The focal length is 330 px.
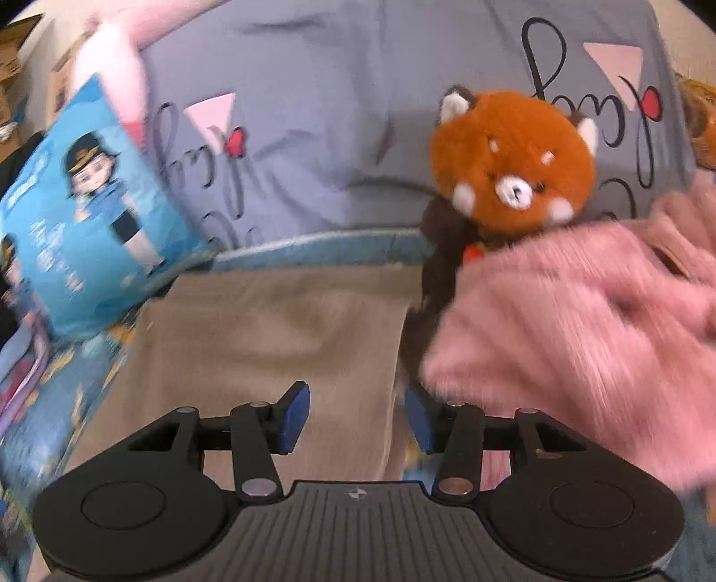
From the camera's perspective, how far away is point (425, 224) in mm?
301

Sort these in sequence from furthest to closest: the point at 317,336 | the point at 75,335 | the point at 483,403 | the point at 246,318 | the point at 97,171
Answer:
1. the point at 75,335
2. the point at 97,171
3. the point at 246,318
4. the point at 317,336
5. the point at 483,403

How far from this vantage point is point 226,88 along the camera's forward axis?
392mm

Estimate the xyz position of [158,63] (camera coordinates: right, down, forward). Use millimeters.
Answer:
(-361, -447, 389)

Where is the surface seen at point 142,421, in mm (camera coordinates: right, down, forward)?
(-196, 100, 242)

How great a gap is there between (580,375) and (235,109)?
520mm

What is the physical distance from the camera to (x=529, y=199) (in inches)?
8.60

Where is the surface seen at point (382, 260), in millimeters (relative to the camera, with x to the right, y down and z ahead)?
(30, -63, 415)

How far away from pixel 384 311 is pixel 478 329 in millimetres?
70

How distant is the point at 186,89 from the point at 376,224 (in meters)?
0.403

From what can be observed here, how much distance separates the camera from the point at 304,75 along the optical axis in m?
0.360

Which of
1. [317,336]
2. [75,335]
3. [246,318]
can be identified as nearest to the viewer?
[317,336]

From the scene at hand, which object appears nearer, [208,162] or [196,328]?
[196,328]

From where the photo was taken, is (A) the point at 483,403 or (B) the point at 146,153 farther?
(B) the point at 146,153

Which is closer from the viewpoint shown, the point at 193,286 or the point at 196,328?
the point at 196,328

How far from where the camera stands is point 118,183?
1.281 feet

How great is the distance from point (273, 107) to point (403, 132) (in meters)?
0.189

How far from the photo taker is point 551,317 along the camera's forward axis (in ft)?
0.539

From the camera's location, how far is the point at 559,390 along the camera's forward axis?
15.5cm

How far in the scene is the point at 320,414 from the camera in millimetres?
222

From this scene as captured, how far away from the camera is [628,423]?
11.2 cm

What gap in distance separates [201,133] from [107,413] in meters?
0.432

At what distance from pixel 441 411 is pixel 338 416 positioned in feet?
0.448
